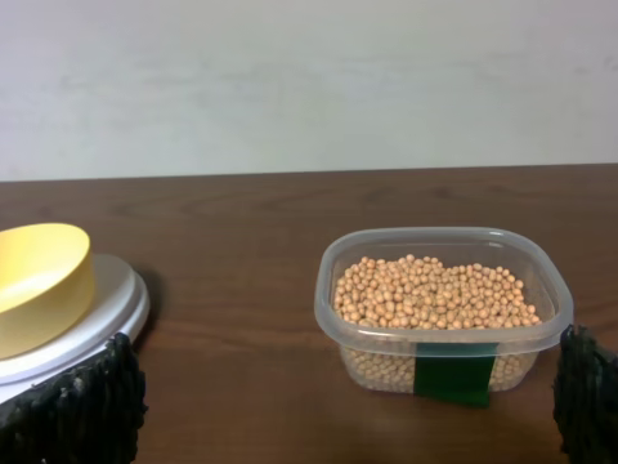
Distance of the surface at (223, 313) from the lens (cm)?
37.3 centimeters
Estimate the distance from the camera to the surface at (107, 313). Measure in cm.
33.3 centimeters
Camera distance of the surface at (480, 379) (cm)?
25.0 centimeters
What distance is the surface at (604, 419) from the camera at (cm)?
6.7 centimeters
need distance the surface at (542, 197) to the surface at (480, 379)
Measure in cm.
32.1 centimeters
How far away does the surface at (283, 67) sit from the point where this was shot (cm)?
54.9 centimeters
